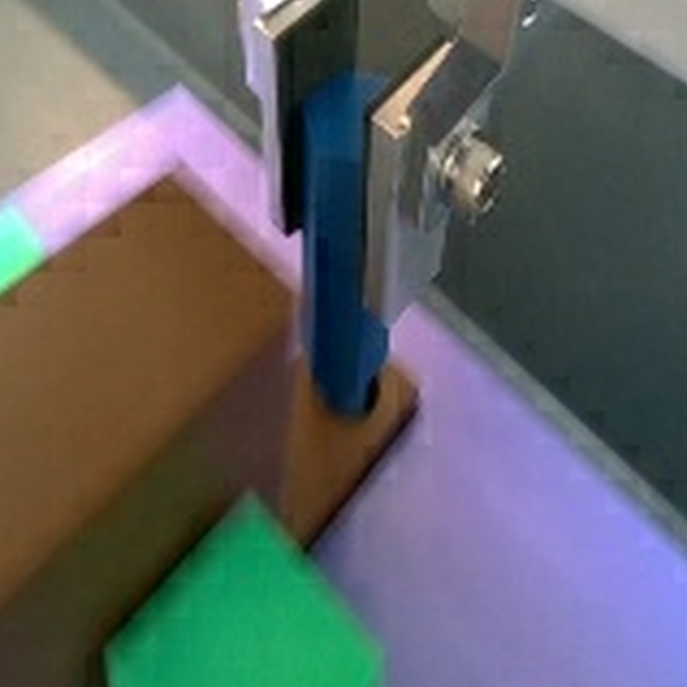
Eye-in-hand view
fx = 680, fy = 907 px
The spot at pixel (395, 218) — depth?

Roughly 12.5 cm

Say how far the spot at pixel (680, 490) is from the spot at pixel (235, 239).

Roughly 21.5 cm

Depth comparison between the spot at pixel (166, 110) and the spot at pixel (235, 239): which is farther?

The spot at pixel (166, 110)

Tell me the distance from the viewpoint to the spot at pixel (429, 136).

Roughly 11.2 cm

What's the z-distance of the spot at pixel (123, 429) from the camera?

Roughly 8.5 cm

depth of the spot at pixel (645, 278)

Roughly 24.6 cm

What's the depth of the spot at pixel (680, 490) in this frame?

Roughly 25.6 cm

